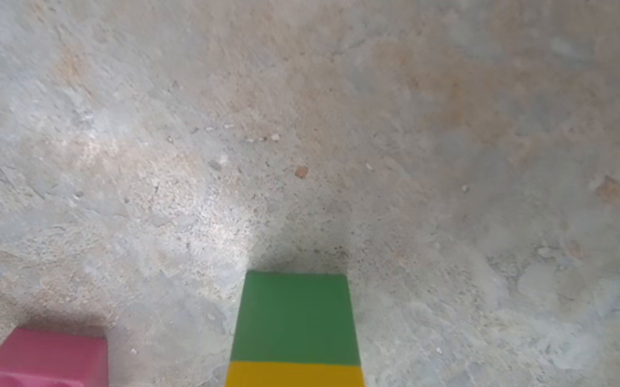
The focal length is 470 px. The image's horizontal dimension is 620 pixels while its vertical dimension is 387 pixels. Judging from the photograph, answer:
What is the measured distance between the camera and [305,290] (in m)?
0.130

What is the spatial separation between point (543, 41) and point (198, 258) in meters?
0.104

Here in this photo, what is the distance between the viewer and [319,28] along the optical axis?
0.112 m

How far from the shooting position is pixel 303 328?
0.377 feet

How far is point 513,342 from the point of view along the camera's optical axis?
15.0 centimetres

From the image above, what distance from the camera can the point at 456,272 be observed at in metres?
0.139

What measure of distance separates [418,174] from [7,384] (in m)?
0.130

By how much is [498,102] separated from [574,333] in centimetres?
7.7

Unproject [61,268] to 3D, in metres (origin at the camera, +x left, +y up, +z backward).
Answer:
(0.074, -0.021, -0.135)

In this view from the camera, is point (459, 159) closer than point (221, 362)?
Yes

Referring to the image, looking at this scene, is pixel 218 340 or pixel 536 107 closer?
pixel 536 107

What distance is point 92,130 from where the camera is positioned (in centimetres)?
12.0

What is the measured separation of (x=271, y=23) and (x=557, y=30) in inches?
2.67

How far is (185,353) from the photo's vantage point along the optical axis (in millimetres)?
149

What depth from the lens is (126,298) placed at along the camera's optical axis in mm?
140

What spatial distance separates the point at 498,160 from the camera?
0.126m

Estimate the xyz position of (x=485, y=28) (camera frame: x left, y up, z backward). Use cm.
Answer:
(-4.1, 3.6, -11.3)

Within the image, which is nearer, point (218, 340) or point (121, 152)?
point (121, 152)

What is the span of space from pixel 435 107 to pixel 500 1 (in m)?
0.026

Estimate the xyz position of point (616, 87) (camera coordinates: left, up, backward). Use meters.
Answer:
(-0.075, 0.024, -0.120)

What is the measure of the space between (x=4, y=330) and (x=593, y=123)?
180 mm
